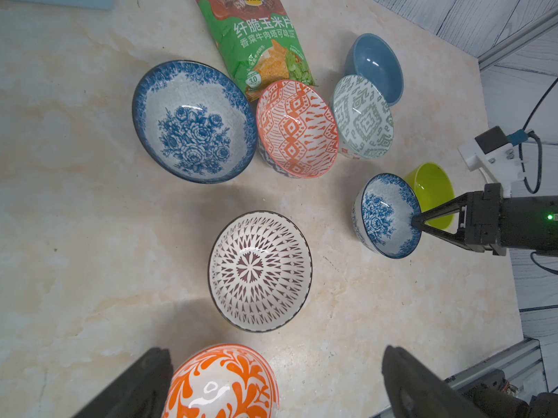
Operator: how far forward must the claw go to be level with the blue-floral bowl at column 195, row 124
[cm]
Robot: 23.6
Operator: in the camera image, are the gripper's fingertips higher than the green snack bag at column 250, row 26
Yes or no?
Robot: No.
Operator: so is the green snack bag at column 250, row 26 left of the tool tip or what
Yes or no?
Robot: Yes.
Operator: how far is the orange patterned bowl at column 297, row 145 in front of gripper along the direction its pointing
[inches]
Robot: 10.8
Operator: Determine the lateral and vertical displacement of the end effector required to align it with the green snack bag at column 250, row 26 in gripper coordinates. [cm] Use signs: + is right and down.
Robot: -2.0, -15.5
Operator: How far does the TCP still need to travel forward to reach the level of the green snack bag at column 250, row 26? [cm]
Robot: 29.9
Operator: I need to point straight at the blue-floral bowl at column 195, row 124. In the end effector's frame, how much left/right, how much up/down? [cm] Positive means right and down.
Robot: -8.6, -5.4
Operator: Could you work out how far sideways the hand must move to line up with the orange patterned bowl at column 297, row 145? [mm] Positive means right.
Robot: +43
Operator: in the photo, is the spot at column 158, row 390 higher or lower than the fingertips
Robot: Lower.
